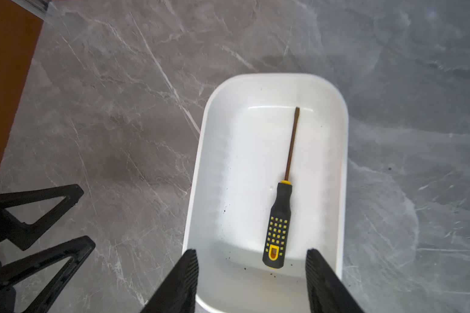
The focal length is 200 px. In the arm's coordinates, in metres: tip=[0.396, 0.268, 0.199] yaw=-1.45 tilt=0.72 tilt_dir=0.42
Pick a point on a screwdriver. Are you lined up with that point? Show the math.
Screwdriver: pixel (279, 221)
Where the gripper would land if it went straight down: (289, 218)
Gap right in the image ≈ -0.012 m
Gap up in the image ≈ -0.004 m
Image right, in the arm's axes = (cos(yaw), sin(yaw)) = (cos(-1.45), sin(-1.45)) = (0.121, -0.993)
Image up, in the arm's axes = (-sin(yaw), cos(yaw)) = (0.993, 0.121)
Move = gap right · image right + gap up · image up = -0.012 · (0.121, -0.993) + (-0.004) · (0.993, 0.121) = (-0.005, 0.011) m
Target = tip + move = (0.396, 0.268) + (-0.005, 0.011) = (0.391, 0.279) m
Length of the move = √((-0.005)² + 0.011²) = 0.012 m
Lined up (within 0.02 m)? 0.012 < 0.02, so yes
